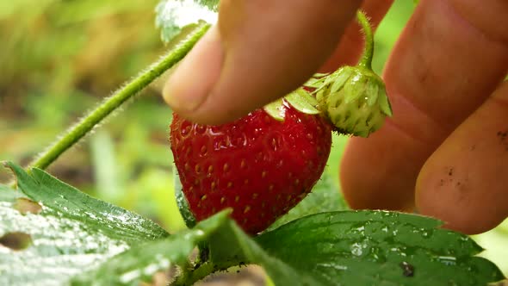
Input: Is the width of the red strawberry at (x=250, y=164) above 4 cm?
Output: Nope
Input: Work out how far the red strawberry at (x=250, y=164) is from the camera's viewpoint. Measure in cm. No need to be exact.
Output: Somewhere near 16 cm.
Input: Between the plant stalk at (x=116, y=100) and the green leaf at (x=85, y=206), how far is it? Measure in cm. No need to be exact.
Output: It's about 3 cm.
